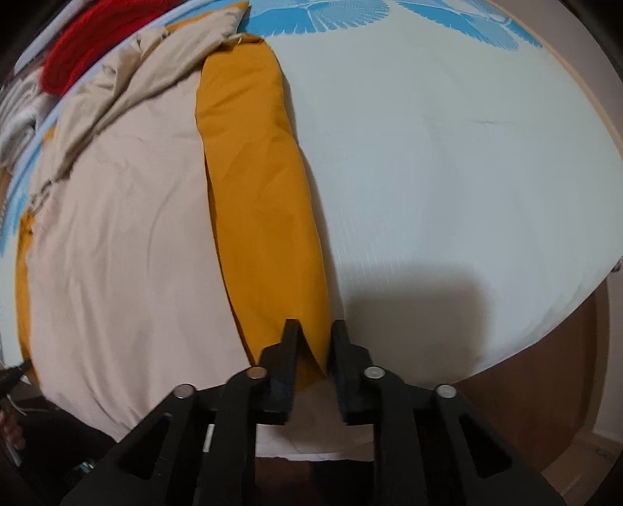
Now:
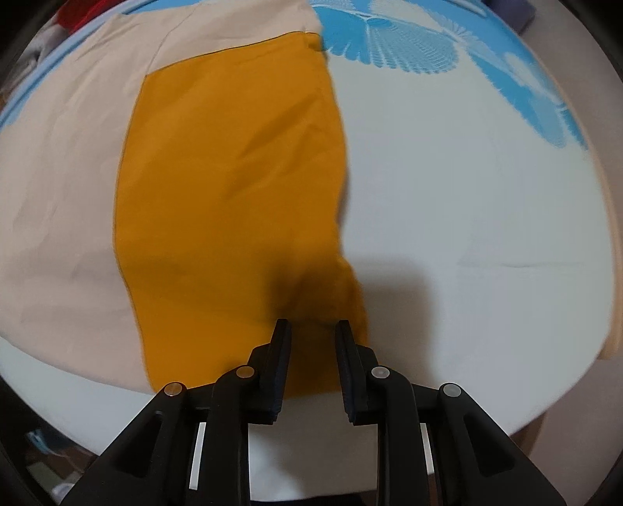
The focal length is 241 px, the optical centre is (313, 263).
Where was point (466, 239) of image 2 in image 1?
[423, 91]
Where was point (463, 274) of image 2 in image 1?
[431, 110]
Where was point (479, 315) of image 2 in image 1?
[465, 138]
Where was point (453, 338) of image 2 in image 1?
[446, 152]
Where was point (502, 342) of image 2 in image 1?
[505, 163]
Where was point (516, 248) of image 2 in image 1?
[478, 97]
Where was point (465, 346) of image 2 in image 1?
[463, 161]
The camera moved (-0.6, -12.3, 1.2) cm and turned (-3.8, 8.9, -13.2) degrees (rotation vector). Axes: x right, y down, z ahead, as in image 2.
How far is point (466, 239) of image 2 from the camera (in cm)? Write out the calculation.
Same point in image 1: (423, 91)
Lens distortion: too large to triangulate
Estimated depth ≈ 15.2 cm
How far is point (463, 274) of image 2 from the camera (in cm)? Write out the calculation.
Same point in image 1: (431, 110)
Lens distortion: too large to triangulate
Estimated depth ≈ 14.9 cm
